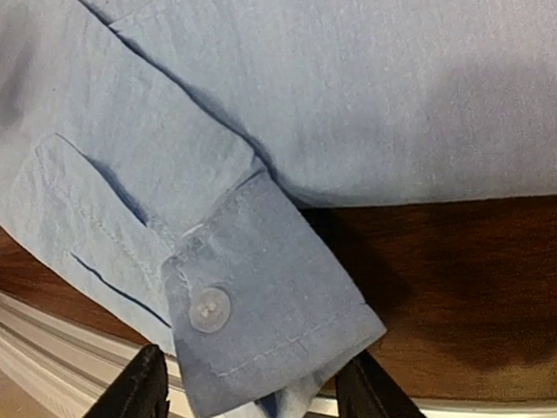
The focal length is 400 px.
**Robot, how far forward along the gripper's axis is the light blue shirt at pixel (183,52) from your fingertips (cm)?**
7.2 cm ahead.

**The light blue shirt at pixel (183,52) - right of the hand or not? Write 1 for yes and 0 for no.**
0

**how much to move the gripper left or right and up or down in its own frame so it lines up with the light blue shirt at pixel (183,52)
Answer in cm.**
The gripper should go 2.3 cm to the left and 6.5 cm up.

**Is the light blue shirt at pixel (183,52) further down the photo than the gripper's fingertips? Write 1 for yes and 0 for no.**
0.

